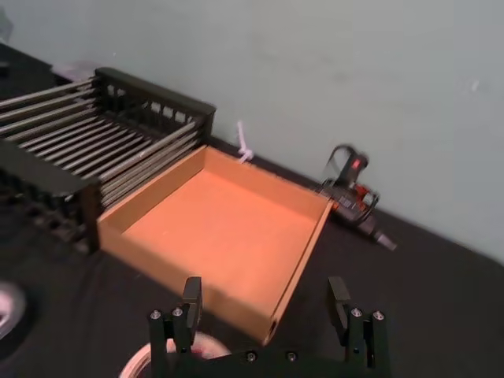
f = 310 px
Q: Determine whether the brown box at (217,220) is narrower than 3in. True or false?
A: false
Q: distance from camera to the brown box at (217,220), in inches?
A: around 15in
